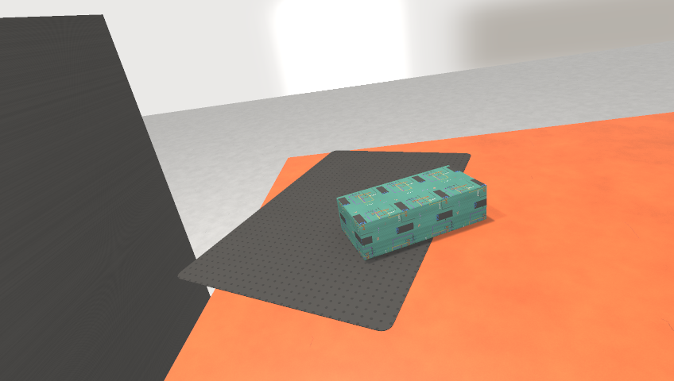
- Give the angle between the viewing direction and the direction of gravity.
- 65°
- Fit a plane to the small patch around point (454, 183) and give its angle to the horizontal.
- 0°
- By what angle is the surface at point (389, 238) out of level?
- 90°
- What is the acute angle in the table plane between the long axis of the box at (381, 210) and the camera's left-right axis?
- 19°
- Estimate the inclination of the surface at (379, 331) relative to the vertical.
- 84°
